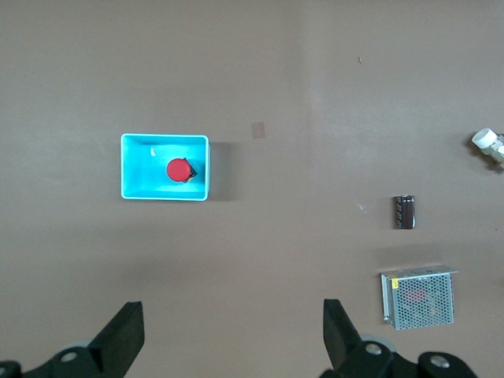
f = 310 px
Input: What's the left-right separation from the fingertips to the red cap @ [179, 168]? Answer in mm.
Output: Left by 114 millimeters.
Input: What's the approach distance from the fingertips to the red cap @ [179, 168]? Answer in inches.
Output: Approx. 13.5 inches.
